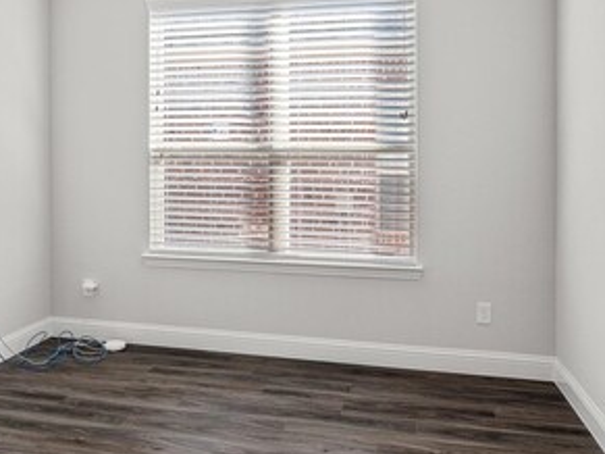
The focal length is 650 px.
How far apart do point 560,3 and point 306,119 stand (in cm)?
144

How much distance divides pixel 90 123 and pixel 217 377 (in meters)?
1.75

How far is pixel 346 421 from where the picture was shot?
303 cm

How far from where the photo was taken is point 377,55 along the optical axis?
3.60 m

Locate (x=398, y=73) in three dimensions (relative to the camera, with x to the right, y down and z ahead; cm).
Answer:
(52, -86, 360)

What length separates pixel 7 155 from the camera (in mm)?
3584

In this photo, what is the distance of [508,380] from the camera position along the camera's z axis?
3636 millimetres

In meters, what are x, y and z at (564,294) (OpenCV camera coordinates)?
(1.29, 0.32, 3.44)

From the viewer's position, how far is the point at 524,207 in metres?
3.57

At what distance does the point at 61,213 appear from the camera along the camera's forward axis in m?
4.06

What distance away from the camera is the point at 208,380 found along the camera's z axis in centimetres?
349

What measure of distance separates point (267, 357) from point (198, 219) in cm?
90

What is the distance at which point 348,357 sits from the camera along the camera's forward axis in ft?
12.5

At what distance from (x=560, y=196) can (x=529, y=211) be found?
18 centimetres

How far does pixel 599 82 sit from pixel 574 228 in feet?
2.48

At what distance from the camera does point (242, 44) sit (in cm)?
374

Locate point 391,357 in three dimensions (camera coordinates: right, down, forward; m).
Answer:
(0.48, 0.71, 3.76)

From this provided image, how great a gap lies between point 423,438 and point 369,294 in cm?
101
